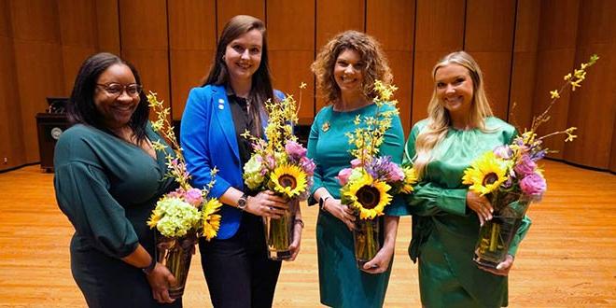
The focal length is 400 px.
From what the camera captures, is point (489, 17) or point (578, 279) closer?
point (578, 279)

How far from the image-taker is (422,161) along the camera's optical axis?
150 cm

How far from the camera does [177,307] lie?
1479 mm

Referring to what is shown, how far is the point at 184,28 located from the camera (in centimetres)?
845

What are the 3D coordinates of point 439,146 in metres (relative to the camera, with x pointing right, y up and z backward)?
(0.49, 0.03, -1.50)

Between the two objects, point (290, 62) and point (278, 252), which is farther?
point (290, 62)

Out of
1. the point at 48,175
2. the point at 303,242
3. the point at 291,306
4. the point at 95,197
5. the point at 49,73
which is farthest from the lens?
the point at 49,73

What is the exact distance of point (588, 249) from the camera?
3.55 metres

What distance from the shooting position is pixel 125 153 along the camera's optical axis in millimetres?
1254

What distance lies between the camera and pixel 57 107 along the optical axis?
6762 mm

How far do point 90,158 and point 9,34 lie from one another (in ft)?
24.9

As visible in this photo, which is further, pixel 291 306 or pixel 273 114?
pixel 291 306

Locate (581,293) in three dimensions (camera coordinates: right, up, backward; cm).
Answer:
(193, -98, -280)

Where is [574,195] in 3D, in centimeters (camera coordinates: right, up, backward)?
(356, -56, -532)

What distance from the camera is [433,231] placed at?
1.56m

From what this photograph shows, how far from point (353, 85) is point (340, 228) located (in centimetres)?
56

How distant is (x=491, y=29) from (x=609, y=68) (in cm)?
248

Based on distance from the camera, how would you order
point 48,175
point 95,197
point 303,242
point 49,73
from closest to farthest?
point 95,197
point 303,242
point 48,175
point 49,73

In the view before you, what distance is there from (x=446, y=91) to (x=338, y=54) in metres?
0.44

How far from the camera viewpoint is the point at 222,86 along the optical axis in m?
1.52

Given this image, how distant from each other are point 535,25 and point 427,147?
337 inches

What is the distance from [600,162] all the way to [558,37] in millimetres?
2621

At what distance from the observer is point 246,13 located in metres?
8.52
